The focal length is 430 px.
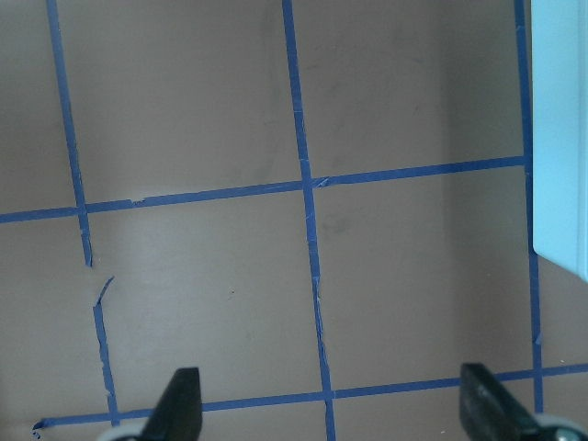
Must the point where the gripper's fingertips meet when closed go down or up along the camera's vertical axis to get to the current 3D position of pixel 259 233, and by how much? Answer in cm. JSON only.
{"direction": "up", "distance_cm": 4.3}

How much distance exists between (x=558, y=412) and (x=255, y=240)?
40.3 centimetres

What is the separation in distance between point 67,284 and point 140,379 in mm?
136

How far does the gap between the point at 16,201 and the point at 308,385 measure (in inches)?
15.09

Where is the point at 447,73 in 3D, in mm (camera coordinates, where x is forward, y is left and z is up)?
(447, -159, 153)

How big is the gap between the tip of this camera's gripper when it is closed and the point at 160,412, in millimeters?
66

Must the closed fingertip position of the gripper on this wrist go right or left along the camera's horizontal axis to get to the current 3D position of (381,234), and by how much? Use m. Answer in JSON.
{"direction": "right", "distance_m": 0.082}

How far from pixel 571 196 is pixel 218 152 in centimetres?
34.6

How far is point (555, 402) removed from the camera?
491 millimetres

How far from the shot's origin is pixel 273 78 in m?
0.448

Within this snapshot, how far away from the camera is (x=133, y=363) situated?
0.487 metres

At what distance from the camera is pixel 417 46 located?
443mm

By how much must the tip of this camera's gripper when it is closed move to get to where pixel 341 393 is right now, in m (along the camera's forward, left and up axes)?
(0.330, -0.040, -0.141)

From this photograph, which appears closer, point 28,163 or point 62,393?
point 28,163

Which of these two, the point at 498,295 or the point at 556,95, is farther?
the point at 498,295

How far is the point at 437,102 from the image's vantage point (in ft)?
1.477

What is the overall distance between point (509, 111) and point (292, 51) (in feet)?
0.778

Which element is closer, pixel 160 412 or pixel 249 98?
pixel 160 412

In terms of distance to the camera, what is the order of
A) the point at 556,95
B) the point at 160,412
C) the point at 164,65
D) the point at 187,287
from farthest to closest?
the point at 187,287 → the point at 164,65 → the point at 556,95 → the point at 160,412

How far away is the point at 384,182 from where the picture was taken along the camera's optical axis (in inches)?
18.13

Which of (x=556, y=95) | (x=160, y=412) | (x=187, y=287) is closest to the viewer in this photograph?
(x=160, y=412)

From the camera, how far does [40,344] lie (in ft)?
1.592

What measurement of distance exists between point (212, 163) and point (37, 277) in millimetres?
236

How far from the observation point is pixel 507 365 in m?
0.485

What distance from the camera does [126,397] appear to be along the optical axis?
493 mm

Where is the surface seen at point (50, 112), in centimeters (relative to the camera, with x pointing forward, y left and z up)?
(45.4, 26.2, 11.5)

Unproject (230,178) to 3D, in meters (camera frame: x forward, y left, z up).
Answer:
(0.461, 0.071, 0.045)
